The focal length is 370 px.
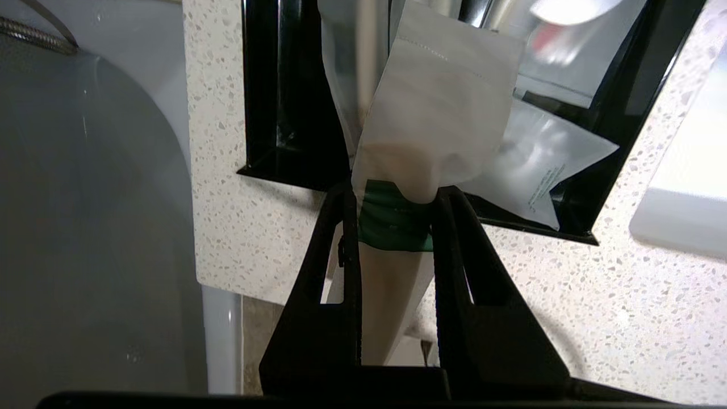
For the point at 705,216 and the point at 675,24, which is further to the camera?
the point at 705,216

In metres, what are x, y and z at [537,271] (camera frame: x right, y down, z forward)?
(0.128, 0.044, 0.270)

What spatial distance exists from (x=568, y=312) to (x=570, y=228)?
4.26 inches

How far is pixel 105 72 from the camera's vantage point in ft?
1.82

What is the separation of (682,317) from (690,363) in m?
0.04

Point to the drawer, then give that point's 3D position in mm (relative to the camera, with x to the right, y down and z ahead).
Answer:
[267,113], at (-60, -61, 232)

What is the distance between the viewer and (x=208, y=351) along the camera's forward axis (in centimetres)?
71.7

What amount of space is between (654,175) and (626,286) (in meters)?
0.08

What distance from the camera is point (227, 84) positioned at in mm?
254

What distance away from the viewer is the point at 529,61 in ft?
0.62

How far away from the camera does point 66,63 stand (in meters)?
0.56

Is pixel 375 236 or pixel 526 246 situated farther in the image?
pixel 526 246

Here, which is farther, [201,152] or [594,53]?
[201,152]

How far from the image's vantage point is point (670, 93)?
0.21 m

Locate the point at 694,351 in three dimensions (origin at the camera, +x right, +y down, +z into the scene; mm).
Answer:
(248, 104, 274)

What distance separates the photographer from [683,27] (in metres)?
0.16

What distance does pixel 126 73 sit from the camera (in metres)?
0.52

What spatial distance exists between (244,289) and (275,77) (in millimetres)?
189
